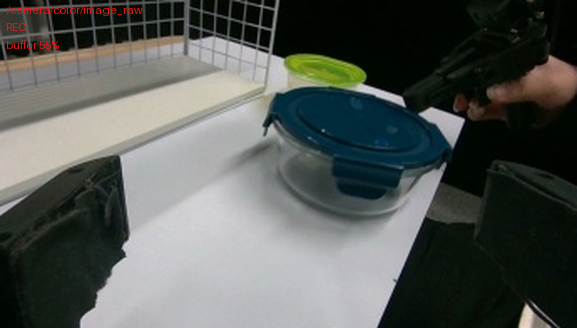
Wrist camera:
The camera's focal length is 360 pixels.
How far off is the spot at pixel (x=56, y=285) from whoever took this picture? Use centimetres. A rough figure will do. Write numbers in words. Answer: six centimetres
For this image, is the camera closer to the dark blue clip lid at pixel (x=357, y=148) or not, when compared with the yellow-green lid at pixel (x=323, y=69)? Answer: yes
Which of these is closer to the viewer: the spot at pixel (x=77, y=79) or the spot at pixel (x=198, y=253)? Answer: the spot at pixel (x=198, y=253)
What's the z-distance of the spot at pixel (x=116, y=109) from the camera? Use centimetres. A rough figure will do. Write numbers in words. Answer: thirty-seven centimetres
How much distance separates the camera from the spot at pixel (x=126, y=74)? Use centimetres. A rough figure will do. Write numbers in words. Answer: forty-five centimetres
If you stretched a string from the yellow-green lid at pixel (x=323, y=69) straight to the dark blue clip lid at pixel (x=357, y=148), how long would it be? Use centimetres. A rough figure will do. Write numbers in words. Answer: twenty-one centimetres
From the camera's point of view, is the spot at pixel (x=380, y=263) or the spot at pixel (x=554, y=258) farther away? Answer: the spot at pixel (x=380, y=263)
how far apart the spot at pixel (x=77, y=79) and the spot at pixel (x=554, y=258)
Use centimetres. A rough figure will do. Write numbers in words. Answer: forty-seven centimetres
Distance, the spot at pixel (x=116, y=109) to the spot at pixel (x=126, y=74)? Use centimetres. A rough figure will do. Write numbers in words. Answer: ten centimetres
